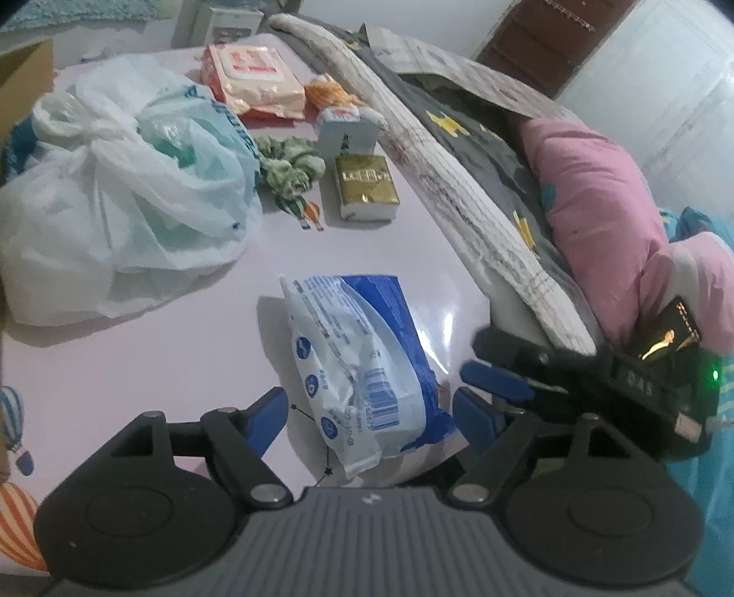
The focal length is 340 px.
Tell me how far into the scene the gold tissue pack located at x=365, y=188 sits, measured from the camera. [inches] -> Around 12.1 inches.
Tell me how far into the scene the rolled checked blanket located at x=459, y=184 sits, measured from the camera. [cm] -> Around 38.3 centimeters.
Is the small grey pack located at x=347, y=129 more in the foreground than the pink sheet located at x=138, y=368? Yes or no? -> No.
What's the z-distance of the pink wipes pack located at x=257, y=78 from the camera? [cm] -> Around 32.4 centimeters.
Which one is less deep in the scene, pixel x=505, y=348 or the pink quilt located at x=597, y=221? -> Pixel x=505, y=348.
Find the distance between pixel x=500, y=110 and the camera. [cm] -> Around 64.5 centimeters.
